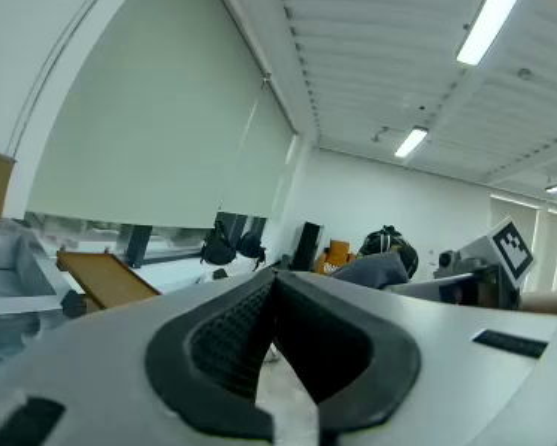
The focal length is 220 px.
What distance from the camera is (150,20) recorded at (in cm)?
83.2

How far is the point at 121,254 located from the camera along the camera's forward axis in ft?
5.05

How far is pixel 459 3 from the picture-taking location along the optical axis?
0.92 m

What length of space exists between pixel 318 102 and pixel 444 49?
80.61 inches

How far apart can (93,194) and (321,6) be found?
7.691 feet

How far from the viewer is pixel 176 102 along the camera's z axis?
1.32 metres

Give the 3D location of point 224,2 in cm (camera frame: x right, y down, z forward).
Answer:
(-44.4, -176.4, 123.6)

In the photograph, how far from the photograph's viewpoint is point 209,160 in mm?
1925

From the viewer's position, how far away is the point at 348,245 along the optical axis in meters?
4.38

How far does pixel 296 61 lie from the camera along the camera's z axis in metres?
2.29

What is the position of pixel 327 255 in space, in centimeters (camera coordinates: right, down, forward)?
(93.4, 64.4, 439.9)

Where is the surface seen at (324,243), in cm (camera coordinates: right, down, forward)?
(89.5, 42.2, 447.2)

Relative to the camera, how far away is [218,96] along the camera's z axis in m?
1.71

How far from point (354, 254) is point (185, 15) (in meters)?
4.42

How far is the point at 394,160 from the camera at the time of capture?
14.121 ft

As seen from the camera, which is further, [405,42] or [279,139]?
[279,139]

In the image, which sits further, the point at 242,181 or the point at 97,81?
the point at 242,181

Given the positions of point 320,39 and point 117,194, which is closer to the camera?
point 117,194

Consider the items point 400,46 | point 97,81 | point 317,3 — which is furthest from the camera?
point 400,46

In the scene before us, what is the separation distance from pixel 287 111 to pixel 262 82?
94.5cm

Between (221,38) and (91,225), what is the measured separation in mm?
1833

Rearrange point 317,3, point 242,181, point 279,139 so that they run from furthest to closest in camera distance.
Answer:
point 279,139, point 242,181, point 317,3

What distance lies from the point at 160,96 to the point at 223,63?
29.84 inches
